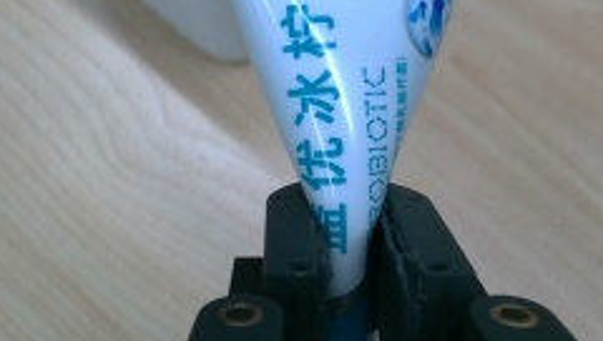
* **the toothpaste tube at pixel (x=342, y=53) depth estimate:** 3.1 inches
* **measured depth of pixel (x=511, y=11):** 10.0 inches
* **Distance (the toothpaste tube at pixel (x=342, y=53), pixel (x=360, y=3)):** 0.3 inches
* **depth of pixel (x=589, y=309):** 8.3 inches
